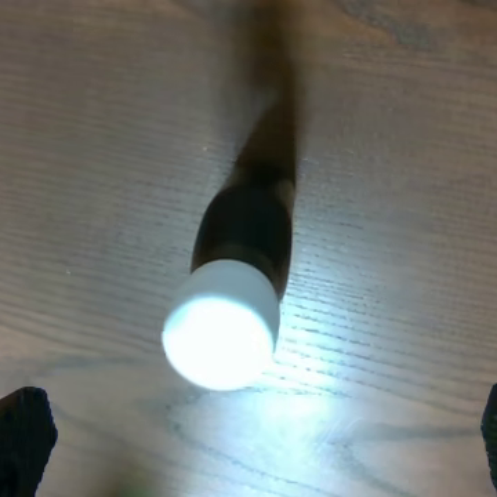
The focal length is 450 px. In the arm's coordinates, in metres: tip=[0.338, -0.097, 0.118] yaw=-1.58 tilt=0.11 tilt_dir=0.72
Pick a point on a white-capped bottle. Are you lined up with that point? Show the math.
White-capped bottle: pixel (225, 298)
Going straight down, the gripper lands at: (260, 352)
Error right in the image ~ -0.009 m
Error up in the image ~ 0.015 m
Image right, in the arm's axes = (cos(yaw), sin(yaw)) = (cos(-1.58), sin(-1.58)) = (-0.009, -1.000)
Image up, in the arm's axes = (-sin(yaw), cos(yaw)) = (1.000, -0.009)
Move = error right * image right + error up * image up = -0.009 * (-0.009, -1.000) + 0.015 * (1.000, -0.009) = (0.015, 0.009) m
New position = tip + move = (0.338, -0.097) + (0.015, 0.009) = (0.353, -0.088) m
Length of the move = sqrt(0.015**2 + 0.009**2) = 0.017 m
Lined up (within 0.02 m)? 0.017 < 0.02, so yes
